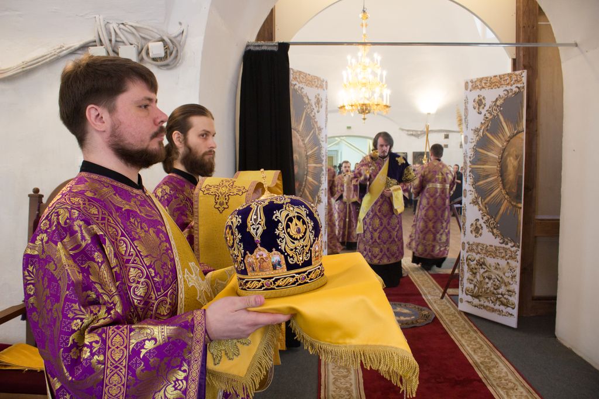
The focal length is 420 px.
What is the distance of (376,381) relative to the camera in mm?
2928

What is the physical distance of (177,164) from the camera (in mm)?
1978

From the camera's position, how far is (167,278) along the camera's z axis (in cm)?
114

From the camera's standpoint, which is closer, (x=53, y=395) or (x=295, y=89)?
(x=53, y=395)

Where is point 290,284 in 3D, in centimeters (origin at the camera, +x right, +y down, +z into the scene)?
(-2, 22, 108)

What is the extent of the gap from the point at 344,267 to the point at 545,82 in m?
4.01

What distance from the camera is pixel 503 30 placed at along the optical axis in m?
4.66

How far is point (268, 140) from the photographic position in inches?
129

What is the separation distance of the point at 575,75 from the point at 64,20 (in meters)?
3.71

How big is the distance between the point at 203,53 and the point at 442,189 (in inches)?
171

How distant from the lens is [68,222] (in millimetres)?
976

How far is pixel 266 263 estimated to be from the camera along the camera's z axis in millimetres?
1090

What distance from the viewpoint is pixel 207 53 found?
8.51ft

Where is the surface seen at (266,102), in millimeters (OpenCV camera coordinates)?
(-259, -758, 3301)

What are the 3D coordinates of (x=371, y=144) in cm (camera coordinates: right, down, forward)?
(275, -212, 1620)

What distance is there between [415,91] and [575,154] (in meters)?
10.1

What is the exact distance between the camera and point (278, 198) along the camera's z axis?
1.16m

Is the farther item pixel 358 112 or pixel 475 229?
pixel 358 112

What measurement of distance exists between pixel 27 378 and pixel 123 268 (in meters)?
1.13

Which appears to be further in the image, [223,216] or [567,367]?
[567,367]

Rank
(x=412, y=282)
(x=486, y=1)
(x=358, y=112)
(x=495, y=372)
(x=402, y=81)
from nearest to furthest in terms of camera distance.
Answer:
(x=495, y=372)
(x=486, y=1)
(x=412, y=282)
(x=358, y=112)
(x=402, y=81)

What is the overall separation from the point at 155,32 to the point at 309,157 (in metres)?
1.77

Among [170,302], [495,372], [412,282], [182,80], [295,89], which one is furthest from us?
[412,282]
